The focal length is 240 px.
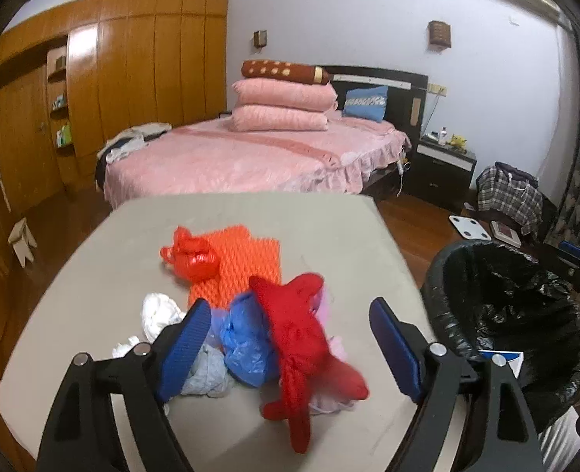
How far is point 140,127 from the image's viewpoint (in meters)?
1.461

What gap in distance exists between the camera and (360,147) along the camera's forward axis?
1.182m

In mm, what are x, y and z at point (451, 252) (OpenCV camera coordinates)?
(255, 24, 313)

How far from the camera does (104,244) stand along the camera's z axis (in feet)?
1.123

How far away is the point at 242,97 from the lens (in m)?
1.239

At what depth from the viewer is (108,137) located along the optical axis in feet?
6.844

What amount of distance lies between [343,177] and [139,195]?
84.3cm

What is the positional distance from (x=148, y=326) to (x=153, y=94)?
3297mm

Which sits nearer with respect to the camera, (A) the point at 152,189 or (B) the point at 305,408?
(B) the point at 305,408

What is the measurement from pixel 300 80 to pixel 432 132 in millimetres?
1274

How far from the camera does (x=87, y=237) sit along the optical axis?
4.223 ft

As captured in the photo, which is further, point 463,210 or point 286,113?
point 463,210

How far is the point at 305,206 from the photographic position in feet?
1.506

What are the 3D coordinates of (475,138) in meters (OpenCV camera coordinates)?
(1.564, -0.832, 1.431)

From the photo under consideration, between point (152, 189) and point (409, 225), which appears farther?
point (409, 225)

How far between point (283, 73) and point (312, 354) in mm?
1478

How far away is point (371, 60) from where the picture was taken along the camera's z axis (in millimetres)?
1712
